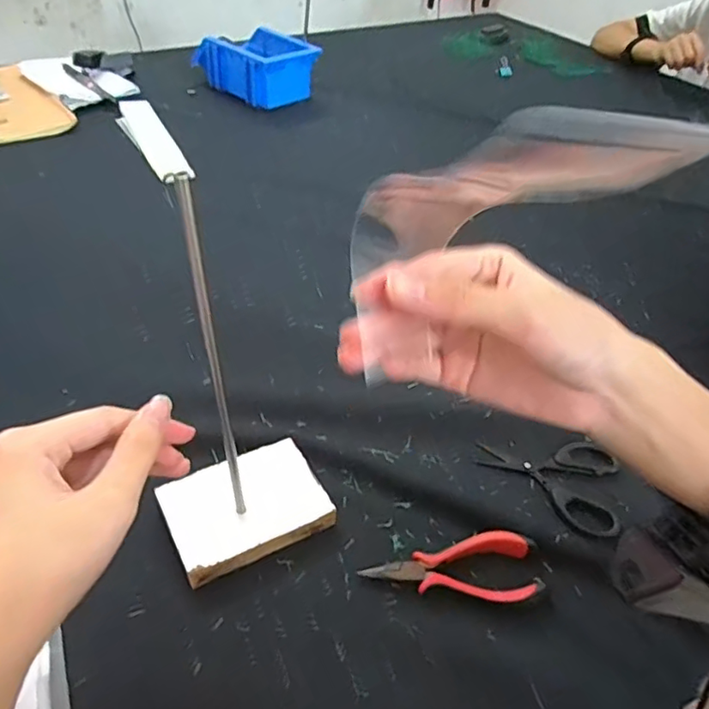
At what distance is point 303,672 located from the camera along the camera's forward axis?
32.0cm

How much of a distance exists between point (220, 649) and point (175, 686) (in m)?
0.03

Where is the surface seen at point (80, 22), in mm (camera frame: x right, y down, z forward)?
(-798, -965, 1632)

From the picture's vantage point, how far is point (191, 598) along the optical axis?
0.34 meters

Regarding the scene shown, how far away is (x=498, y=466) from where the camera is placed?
43.5 centimetres

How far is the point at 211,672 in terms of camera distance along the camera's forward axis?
31.6 centimetres

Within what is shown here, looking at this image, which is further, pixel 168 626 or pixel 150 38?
pixel 150 38

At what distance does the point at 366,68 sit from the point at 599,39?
60.6cm

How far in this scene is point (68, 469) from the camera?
0.885 ft

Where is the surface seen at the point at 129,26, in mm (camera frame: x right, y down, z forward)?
(-684, -997, 1705)

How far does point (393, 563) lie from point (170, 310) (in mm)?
307

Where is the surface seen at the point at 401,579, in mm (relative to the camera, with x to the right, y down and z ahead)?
(30, 144, 360)

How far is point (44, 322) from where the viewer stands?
49.9cm

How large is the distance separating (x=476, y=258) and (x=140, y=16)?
74.21 inches

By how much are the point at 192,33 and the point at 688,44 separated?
143.8 cm

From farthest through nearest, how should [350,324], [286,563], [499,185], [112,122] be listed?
[112,122] > [286,563] > [350,324] > [499,185]

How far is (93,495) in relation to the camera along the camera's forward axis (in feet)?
0.74

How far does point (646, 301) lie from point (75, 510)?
1.952ft

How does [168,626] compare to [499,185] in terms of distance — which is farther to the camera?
[168,626]

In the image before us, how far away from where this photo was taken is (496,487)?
0.42 metres

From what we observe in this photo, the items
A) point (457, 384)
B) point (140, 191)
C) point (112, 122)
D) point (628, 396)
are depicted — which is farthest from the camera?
point (112, 122)

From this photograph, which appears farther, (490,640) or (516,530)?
(516,530)

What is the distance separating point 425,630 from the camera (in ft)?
1.12
